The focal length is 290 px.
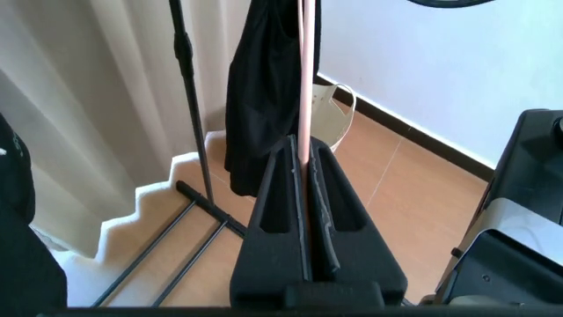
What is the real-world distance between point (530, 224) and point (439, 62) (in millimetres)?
1100

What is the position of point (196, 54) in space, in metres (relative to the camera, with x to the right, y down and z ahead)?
(-0.290, -0.368, 1.015)

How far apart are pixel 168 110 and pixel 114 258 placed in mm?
605

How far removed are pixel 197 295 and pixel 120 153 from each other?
58.4 centimetres

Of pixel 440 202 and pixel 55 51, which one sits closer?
pixel 55 51

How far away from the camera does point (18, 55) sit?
587mm

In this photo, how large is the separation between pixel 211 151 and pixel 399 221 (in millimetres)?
941

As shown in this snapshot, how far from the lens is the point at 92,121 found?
34.10 inches

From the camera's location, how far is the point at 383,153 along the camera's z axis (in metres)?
1.511

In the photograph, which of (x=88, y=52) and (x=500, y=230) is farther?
(x=88, y=52)

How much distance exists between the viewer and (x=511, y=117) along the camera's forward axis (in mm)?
1198

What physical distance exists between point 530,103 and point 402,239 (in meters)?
0.740

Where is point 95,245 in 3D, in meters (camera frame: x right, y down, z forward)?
(-0.690, 0.330, 1.073)

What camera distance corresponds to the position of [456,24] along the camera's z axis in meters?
1.086

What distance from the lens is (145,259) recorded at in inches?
43.34

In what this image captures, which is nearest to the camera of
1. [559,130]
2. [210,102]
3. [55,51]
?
[559,130]

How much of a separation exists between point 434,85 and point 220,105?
98.0 centimetres

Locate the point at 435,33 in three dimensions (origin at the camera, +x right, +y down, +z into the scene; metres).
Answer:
(0.637, -0.501, 1.150)

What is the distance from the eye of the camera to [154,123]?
3.472 ft

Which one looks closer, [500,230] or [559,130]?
[500,230]

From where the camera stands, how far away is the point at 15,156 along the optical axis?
48.0 centimetres

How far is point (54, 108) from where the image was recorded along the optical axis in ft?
2.276

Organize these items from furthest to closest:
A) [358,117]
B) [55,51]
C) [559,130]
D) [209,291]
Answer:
[358,117] → [209,291] → [55,51] → [559,130]
